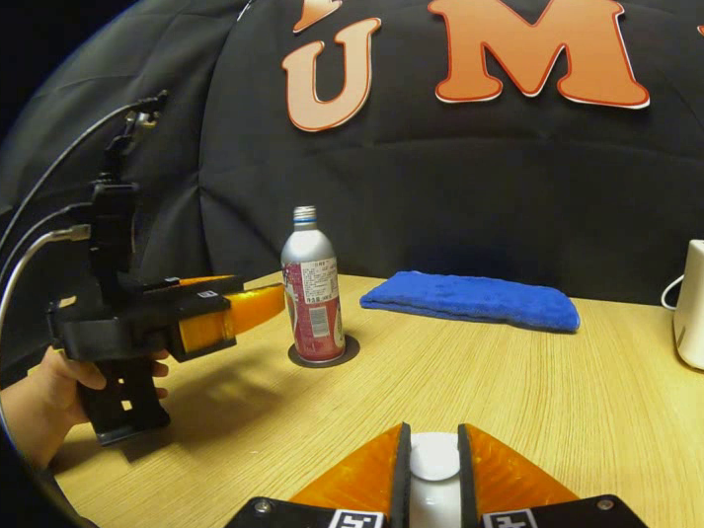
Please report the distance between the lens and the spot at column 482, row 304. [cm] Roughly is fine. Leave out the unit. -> 42
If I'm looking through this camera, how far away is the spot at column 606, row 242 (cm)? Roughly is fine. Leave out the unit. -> 38
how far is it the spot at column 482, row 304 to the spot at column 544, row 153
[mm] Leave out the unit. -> 288
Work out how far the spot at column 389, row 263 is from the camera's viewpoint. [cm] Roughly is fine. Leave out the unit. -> 65
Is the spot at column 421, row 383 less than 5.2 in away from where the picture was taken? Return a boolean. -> false
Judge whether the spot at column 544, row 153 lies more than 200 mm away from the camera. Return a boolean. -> true
